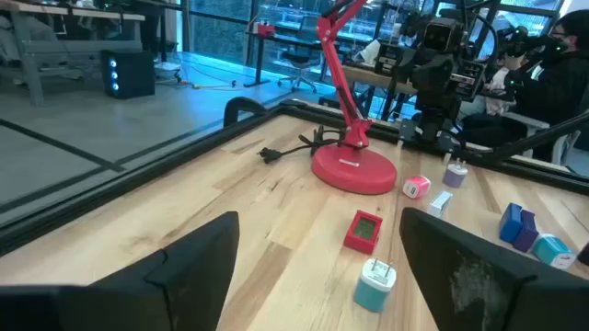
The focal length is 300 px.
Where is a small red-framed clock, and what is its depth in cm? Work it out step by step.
Location: (361, 239)
Endpoints: (350, 226), (377, 237)
Apparent size = √((377 − 350)² + (237 − 226)²) = 29 px
Physical size ≈ 3.4 cm
Depth = focal length × physical size / apparent size = 300 × 3.4 / 29 = 35.2 cm
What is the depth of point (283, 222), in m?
0.38
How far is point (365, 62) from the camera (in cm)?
229.1
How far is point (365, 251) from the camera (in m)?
0.34
